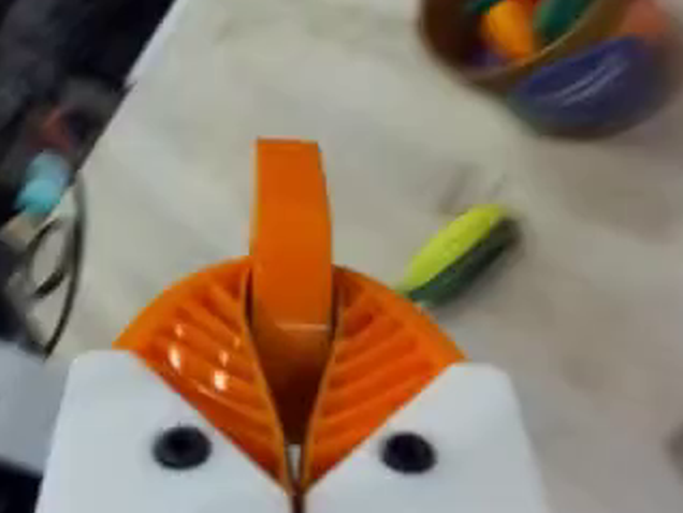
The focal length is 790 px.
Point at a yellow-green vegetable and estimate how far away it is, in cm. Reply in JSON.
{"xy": [460, 252], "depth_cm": 50.8}
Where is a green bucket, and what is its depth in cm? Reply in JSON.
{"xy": [557, 9], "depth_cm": 44.6}
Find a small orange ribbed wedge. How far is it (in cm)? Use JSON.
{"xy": [293, 202], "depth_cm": 18.5}
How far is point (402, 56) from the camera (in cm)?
66.6
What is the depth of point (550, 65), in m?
0.445
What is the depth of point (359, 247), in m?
0.607
